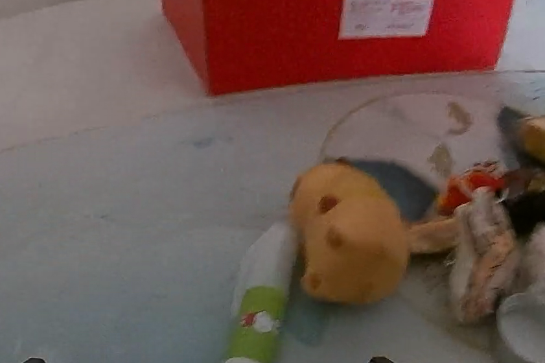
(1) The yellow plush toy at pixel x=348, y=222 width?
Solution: That'd be about 4.4cm.
